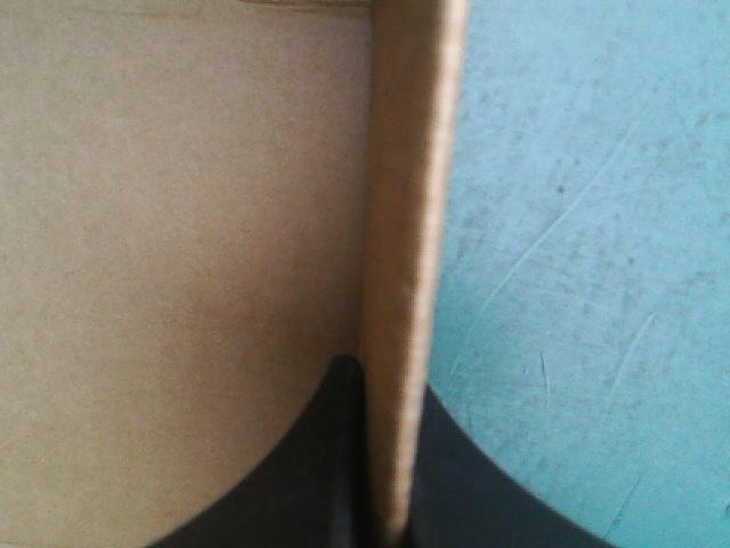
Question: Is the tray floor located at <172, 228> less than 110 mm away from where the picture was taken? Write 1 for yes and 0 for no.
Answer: 0

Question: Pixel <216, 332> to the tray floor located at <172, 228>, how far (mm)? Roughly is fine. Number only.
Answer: 32

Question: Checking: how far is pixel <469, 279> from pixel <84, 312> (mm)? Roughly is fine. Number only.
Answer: 113

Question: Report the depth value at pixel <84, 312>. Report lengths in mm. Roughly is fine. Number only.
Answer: 161

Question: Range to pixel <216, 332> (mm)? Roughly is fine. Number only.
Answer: 163

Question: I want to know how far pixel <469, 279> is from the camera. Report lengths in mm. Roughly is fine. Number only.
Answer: 176

